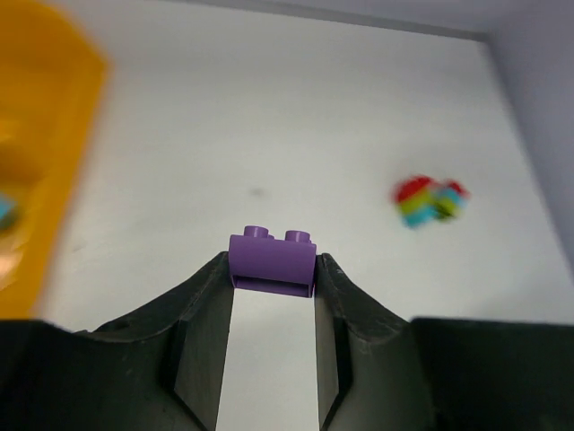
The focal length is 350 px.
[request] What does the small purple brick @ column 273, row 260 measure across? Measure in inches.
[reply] 1.2 inches
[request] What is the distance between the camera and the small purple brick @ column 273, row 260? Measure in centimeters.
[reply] 12.4 centimeters
